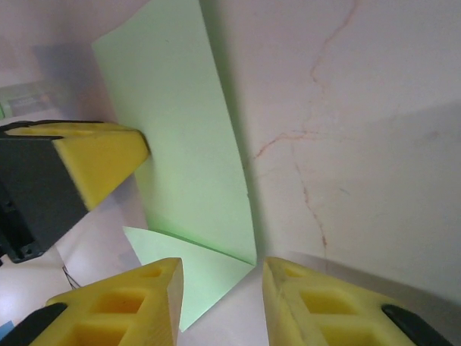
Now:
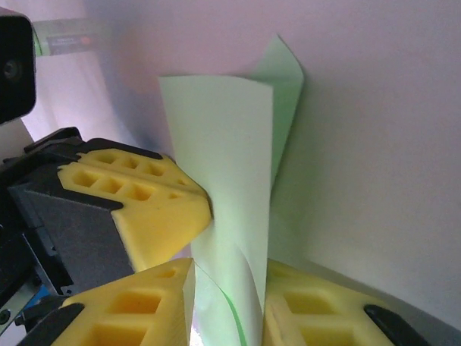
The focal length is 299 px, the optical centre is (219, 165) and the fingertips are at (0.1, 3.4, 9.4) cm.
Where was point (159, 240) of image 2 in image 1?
[104, 168]
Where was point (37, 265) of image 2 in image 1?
out of view
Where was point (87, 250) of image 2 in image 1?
[38, 187]
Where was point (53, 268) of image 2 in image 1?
[10, 226]
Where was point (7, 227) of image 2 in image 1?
out of view
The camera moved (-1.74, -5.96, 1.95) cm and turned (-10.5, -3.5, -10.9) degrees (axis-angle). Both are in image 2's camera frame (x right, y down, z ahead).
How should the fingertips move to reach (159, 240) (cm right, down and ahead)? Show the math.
In image 1: (104, 168)
Lens distortion: small
With the camera's turn undone = (104, 168) rotated by (10.5, 3.5, 10.9) degrees = (129, 93)
Parallax in y = 93 - 240 = -147 px
Pixels from centre = 93 - 165 = -72 px
Depth = (focal length * move down - pixels from centre * move ahead) / parallax = (299 * (-5.96) - (-72) * 1.95) / (-147) = (-1782.04 - (-140.4)) / (-147) = -1641.64 / (-147) = 11.2 cm
Right of the camera = (x - centre x) * depth / focal length = (159 - 219) * 11.2 / 299 = -2.2 cm
Down from the camera = (y - centre y) * depth / focal length = (240 - 165) * 11.2 / 299 = 2.8 cm
From the fingertips = (right, down, depth) - fingertips = (-2.2, 2.8, 11.2) - (0.1, 3.4, 9.4) = (-2.3, -0.6, 1.8) cm
Would the fingertips close on that exact spot? no
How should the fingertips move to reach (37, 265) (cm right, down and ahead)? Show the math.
In image 1: out of view, so can't triangulate
Depth ≈ 13.2 cm
Right of the camera = (x - centre x) * depth / focal length = (37 - 219) * 13.2 / 299 = -8.0 cm
Down from the camera = (y - centre y) * depth / focal length = (265 - 165) * 13.2 / 299 = 4.4 cm
From the fingertips = (right, down, depth) - fingertips = (-8.0, 4.4, 13.2) - (0.1, 3.4, 9.4) = (-8.1, 1.0, 3.8) cm
Would the fingertips close on that exact spot? no
